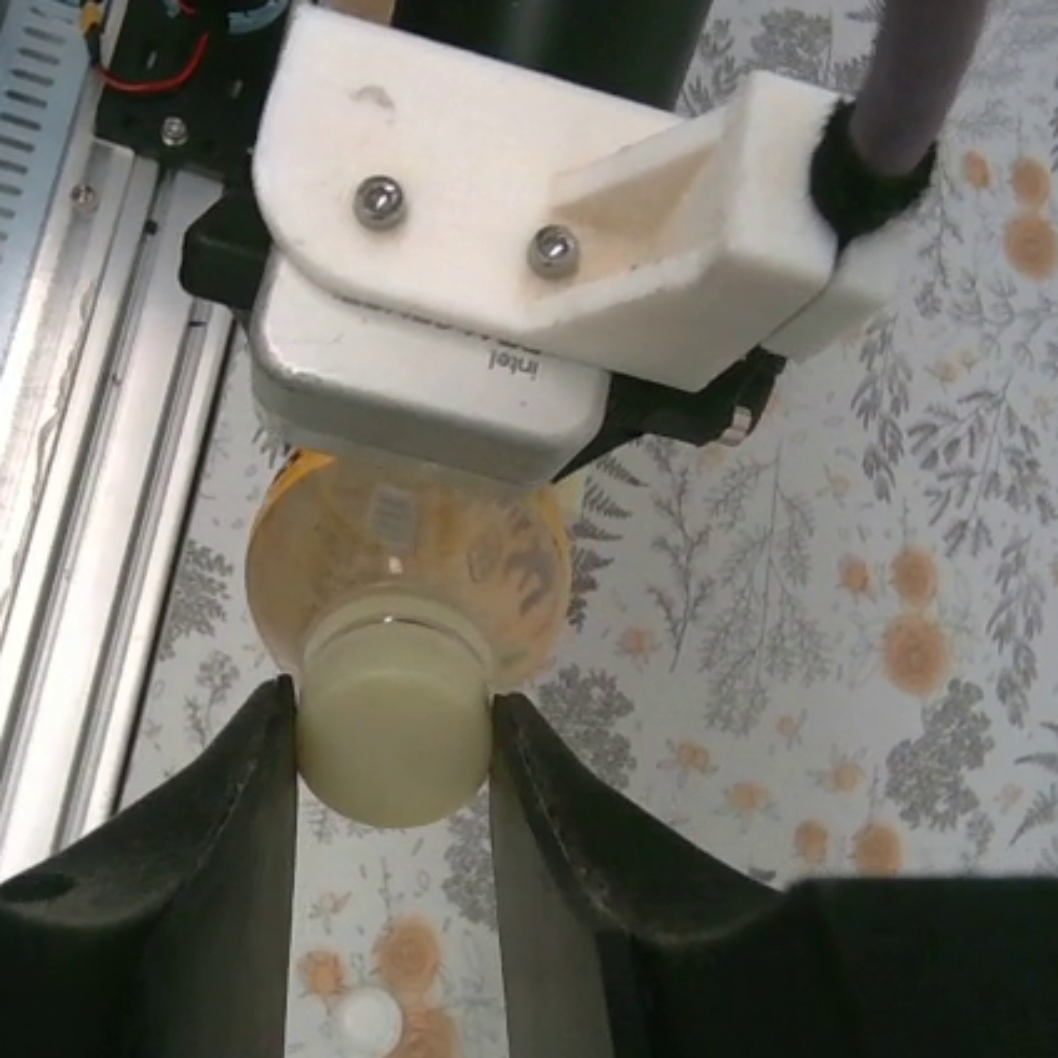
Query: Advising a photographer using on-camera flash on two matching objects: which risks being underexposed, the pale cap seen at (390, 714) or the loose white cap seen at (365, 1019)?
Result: the loose white cap
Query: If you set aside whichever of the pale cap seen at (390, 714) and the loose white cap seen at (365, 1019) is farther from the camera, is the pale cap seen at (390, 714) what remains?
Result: yes
